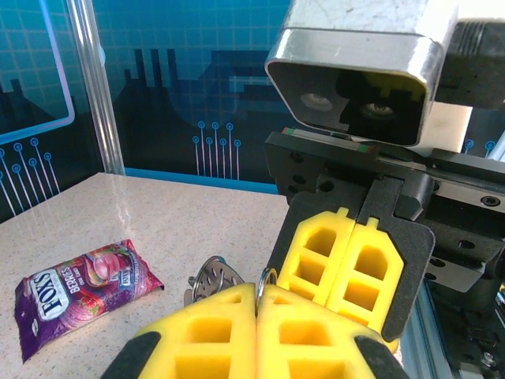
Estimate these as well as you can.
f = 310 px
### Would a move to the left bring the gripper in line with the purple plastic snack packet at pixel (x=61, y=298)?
Yep

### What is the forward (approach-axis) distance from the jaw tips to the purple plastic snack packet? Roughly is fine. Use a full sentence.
For the fingertips to be even with the purple plastic snack packet, the arm must advance 201 millimeters.

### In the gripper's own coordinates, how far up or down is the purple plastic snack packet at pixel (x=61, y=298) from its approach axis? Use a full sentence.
In the gripper frame, the vertical correction needed to align with the purple plastic snack packet at pixel (x=61, y=298) is 217 millimeters down.

